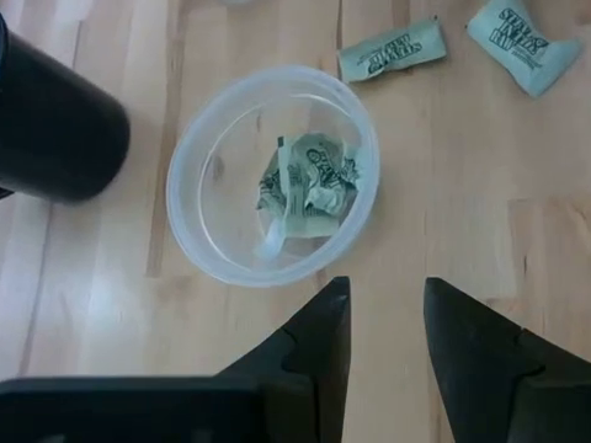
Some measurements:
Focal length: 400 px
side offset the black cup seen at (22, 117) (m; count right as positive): -0.19
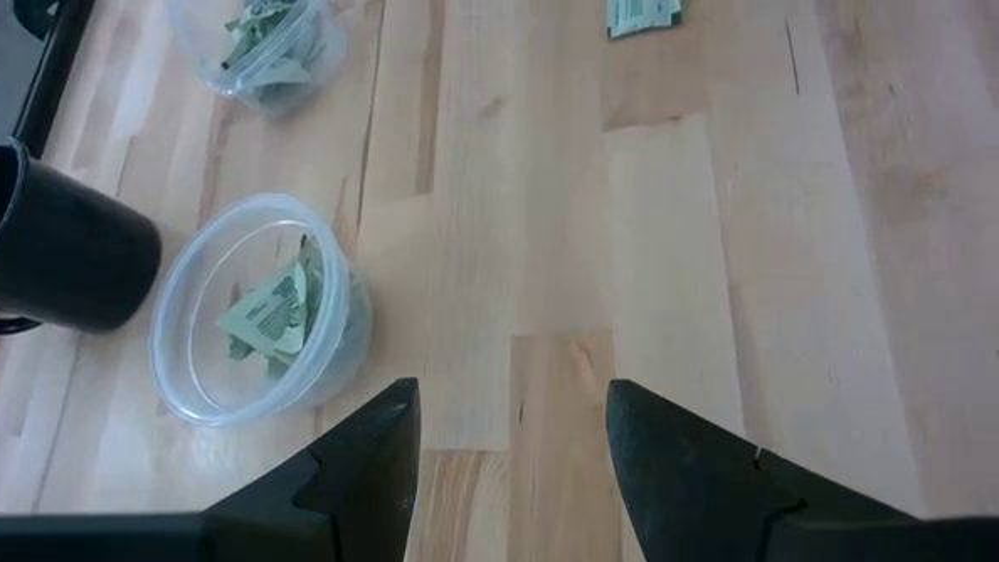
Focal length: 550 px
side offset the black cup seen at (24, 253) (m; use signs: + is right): -0.25
